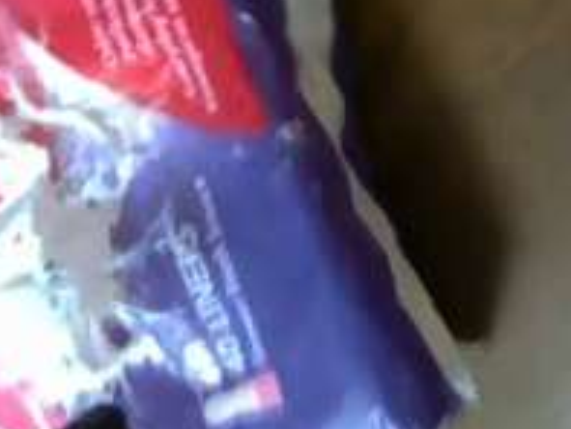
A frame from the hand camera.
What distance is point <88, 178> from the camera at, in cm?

Somewhere near 20.4 cm.

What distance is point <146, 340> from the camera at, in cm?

Somewhere near 20.6 cm.

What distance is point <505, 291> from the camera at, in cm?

Somewhere near 22.2 cm.

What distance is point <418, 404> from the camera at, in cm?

Somewhere near 19.3 cm.

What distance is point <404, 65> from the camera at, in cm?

Somewhere near 22.2 cm.

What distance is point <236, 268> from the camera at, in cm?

Somewhere near 19.5 cm.

